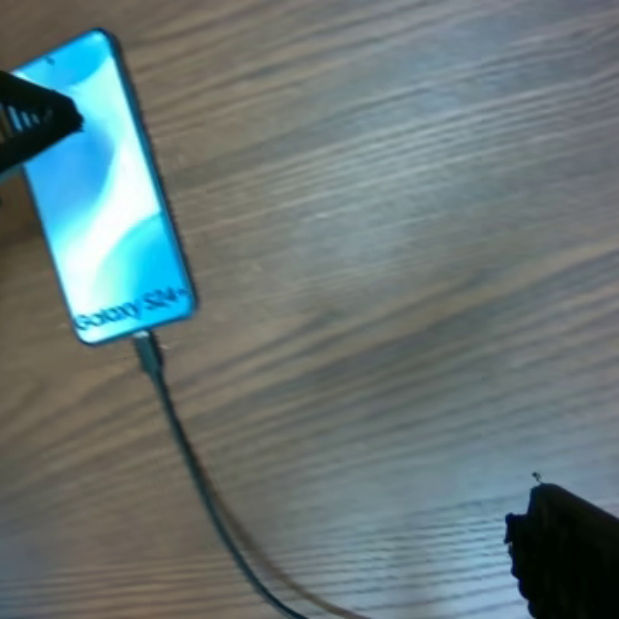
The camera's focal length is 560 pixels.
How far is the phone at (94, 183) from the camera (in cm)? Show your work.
True size ≈ 15.5 cm
Endpoints: (55, 53), (139, 331)
Size in pixels = sqrt((139 - 55)^2 + (331 - 53)^2) = 290 px
Distance from the camera = focal length * true size / size in pixels = 560 * 15.5 / 290 = 29.9 cm
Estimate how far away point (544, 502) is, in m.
0.089
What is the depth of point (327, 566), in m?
0.302
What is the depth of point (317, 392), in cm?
29.0
